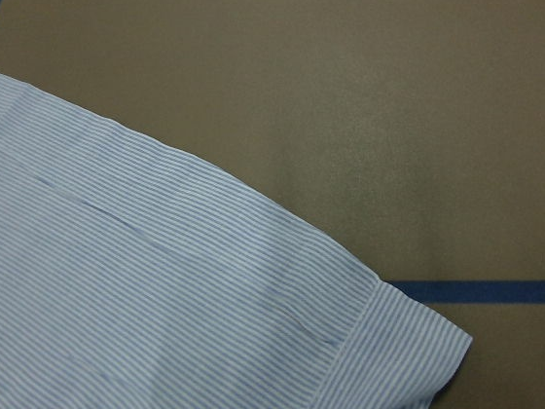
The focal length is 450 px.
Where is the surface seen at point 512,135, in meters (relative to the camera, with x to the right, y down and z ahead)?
(0.120, -0.034, 0.225)

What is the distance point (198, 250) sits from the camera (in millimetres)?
227

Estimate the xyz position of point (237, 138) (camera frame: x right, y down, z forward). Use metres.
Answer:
(-0.019, -0.037, 0.252)

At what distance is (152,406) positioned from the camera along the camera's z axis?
19.9 centimetres

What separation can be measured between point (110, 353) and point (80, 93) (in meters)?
0.166

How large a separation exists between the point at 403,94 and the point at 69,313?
208mm

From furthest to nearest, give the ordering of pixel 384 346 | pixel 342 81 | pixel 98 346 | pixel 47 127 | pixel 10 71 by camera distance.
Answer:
pixel 10 71
pixel 47 127
pixel 342 81
pixel 98 346
pixel 384 346

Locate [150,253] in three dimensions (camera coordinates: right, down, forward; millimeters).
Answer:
(-63, 25, 231)

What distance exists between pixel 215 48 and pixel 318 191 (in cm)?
12.2

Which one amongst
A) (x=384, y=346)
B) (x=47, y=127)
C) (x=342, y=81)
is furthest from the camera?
(x=47, y=127)

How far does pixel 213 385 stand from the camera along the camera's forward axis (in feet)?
0.652

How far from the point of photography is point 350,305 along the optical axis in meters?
0.204

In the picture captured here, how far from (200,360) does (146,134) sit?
133 mm

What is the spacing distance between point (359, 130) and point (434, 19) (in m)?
0.087

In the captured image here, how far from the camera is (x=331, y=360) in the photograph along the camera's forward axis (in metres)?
0.196

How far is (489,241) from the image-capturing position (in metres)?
0.205

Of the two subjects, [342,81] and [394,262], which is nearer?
[394,262]

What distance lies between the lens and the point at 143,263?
0.230 meters

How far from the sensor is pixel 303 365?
7.74 inches

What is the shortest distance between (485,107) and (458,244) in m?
0.078

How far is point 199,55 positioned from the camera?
284mm

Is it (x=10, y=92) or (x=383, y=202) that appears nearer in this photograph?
(x=383, y=202)

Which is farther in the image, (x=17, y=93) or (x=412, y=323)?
(x=17, y=93)
